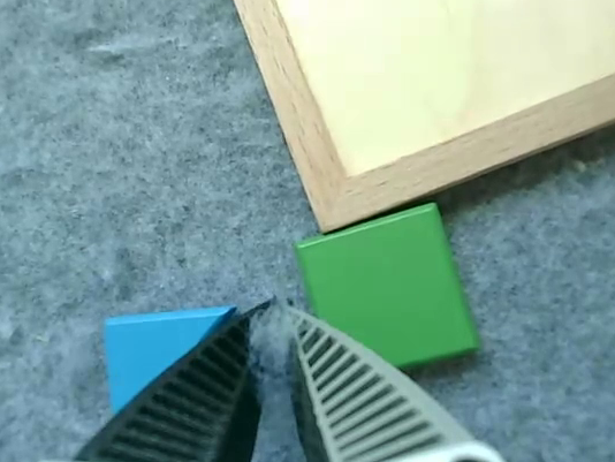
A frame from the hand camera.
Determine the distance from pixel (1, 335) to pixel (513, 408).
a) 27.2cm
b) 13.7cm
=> b
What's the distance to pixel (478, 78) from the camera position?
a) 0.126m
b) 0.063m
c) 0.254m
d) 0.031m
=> a
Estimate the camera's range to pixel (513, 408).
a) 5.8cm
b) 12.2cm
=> b
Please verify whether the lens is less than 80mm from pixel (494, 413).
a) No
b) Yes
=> a
